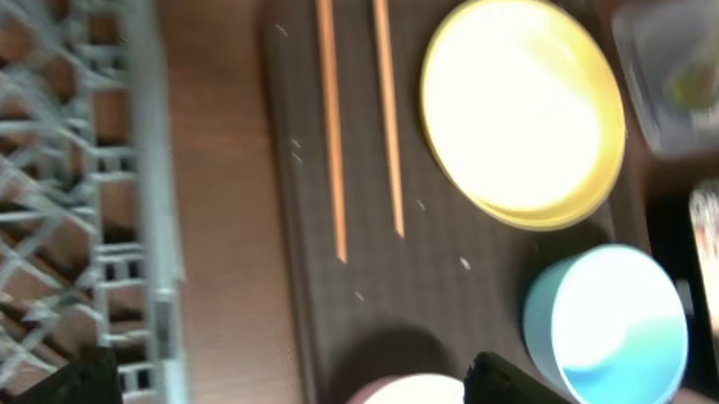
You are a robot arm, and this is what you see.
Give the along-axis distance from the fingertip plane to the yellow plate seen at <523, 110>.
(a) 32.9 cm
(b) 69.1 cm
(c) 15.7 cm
(a) 32.9 cm
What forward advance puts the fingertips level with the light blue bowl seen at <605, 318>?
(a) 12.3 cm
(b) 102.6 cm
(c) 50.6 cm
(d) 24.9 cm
(d) 24.9 cm
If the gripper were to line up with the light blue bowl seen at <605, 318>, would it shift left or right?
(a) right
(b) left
(a) right
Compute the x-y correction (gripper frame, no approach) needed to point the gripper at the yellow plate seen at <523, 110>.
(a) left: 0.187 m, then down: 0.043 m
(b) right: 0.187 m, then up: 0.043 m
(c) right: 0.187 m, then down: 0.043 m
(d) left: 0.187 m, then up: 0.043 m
(c) right: 0.187 m, then down: 0.043 m
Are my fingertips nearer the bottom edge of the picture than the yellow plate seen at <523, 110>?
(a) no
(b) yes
(b) yes
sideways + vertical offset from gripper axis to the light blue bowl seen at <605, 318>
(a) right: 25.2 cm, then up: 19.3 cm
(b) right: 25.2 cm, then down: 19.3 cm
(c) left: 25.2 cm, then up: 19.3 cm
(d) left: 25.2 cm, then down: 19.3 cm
(b) right: 25.2 cm, then down: 19.3 cm
